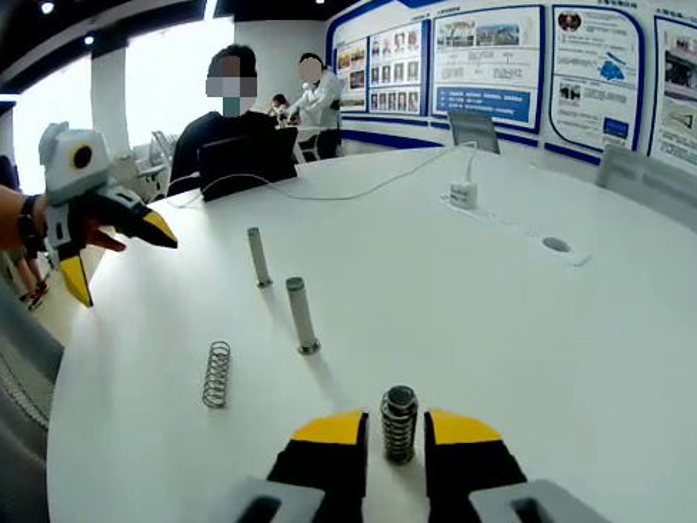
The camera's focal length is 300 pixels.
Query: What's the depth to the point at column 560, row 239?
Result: 34.2 centimeters
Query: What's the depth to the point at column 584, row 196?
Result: 54.2 centimeters
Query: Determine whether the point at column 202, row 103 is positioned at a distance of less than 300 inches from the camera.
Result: Yes
